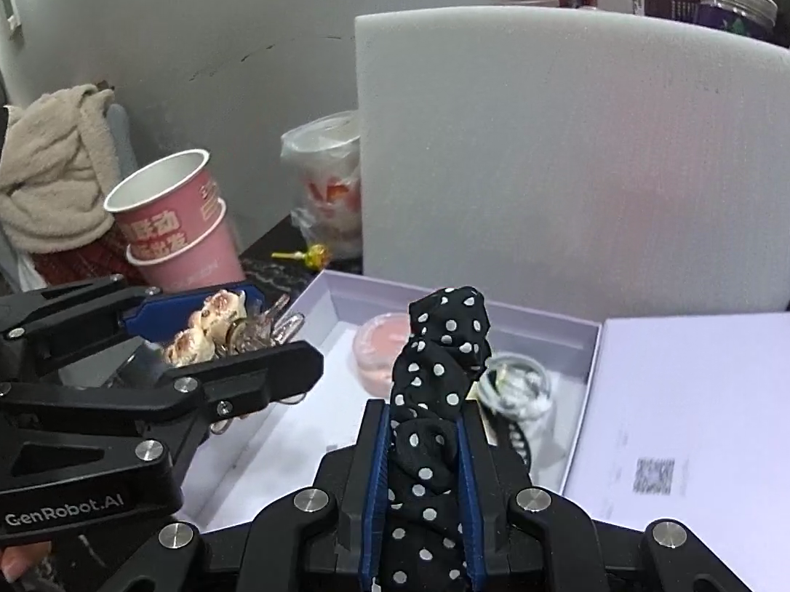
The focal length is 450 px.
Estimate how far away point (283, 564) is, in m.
0.060
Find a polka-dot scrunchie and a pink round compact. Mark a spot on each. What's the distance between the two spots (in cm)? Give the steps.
Polka-dot scrunchie: at (424, 580), depth ≈ 8.2 cm
Pink round compact: at (380, 341), depth ≈ 32.2 cm
Gap in the image plane ≈ 4.2 cm
Depth gap = 32.2 - 8.2 = 24.0 cm
Distance = sqrt(gap in the image plane^2 + depth gap^2) = sqrt(4.2^2 + 24.0^2) = 24.4 cm
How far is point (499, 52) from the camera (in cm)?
24.4
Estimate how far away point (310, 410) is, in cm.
32.2
